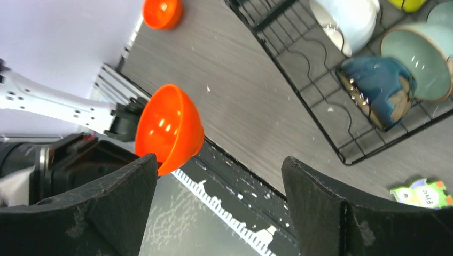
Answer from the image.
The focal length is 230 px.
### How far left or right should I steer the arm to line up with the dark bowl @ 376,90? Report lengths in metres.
0.201m right to line up with the dark bowl @ 376,90.

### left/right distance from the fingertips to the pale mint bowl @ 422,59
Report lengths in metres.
0.293m right, roughly.

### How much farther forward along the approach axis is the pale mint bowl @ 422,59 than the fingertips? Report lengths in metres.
Roughly 0.211m.

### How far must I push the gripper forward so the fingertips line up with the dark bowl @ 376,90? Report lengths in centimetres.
Still 14.8cm.

